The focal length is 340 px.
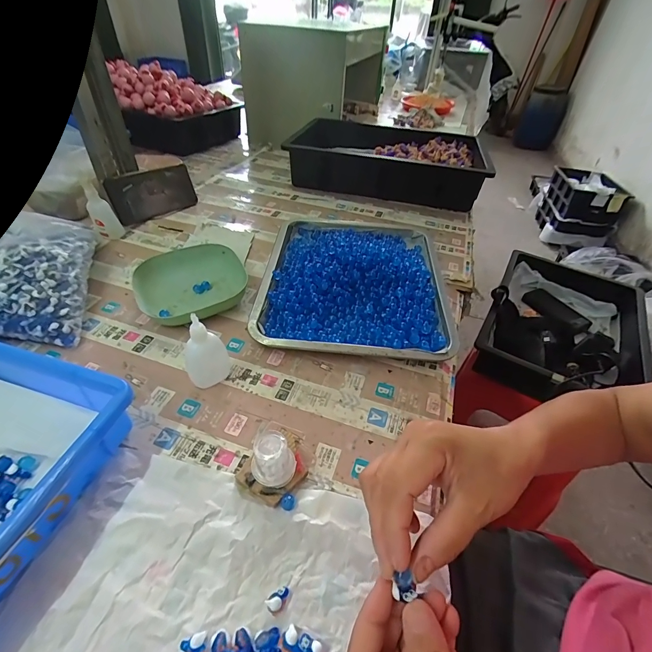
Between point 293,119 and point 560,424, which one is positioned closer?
point 560,424

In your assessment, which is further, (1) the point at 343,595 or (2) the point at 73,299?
(2) the point at 73,299

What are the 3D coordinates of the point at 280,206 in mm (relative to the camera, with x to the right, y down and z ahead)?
(-94, -250, 716)

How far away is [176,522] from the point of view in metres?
0.285

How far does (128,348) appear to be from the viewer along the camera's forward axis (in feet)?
1.380

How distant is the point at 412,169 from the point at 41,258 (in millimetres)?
637

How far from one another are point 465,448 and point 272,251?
427 mm

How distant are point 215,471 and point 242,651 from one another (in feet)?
0.429

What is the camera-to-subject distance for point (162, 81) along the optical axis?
913mm

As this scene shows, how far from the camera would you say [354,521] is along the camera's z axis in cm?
28.7

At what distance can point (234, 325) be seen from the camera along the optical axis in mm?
454

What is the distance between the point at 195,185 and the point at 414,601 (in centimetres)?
81.9

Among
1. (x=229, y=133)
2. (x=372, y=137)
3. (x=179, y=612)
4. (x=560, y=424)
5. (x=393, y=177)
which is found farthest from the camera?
(x=229, y=133)

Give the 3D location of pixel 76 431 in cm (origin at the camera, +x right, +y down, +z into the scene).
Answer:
(-24.3, 10.3, 33.5)

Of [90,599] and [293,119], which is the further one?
[293,119]

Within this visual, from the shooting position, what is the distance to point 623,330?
83.2 centimetres

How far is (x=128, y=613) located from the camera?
245 mm

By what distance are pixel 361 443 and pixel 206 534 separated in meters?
0.157

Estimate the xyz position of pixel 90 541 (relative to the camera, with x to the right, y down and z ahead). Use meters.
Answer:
(-0.186, 0.171, 0.273)

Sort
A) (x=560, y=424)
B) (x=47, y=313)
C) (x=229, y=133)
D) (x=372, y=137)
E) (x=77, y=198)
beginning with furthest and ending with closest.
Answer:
(x=229, y=133) → (x=372, y=137) → (x=77, y=198) → (x=47, y=313) → (x=560, y=424)

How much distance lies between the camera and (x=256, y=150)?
98.6 centimetres

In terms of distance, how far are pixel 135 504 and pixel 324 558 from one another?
0.165m

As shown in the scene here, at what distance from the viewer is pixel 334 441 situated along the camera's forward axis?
346 mm
